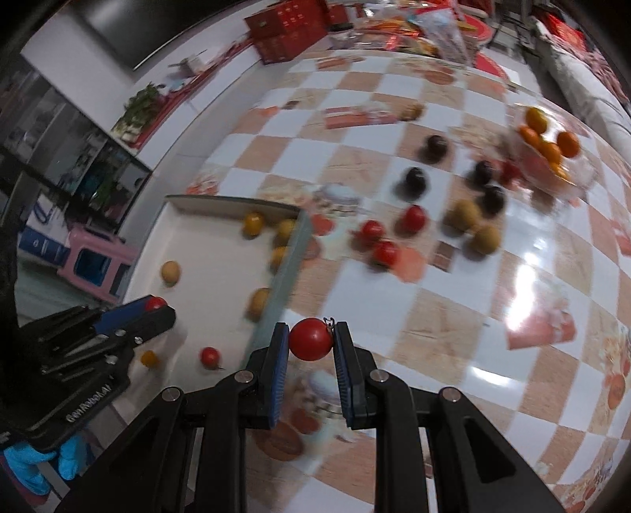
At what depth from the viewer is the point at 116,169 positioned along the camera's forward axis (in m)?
1.149

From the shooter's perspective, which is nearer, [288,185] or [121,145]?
[288,185]

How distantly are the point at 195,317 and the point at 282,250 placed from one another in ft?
0.395

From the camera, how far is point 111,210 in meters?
1.232

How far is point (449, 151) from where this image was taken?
0.213m

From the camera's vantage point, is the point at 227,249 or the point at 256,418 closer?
the point at 256,418

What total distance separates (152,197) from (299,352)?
1.698m

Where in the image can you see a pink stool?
(95, 261)

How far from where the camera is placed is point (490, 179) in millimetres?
175

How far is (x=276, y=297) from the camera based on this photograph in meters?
0.187

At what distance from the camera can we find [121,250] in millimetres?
1091

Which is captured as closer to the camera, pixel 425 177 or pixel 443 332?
pixel 443 332

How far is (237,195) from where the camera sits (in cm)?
27.8

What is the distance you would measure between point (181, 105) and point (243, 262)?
1.786 meters

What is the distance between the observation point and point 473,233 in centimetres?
17.9

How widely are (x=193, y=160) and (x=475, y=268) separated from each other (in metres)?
1.593

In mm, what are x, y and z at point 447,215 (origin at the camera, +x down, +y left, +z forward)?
(-50, -127, 194)

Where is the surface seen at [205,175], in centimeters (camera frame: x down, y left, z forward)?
(-13.8, 15.4, 31.5)
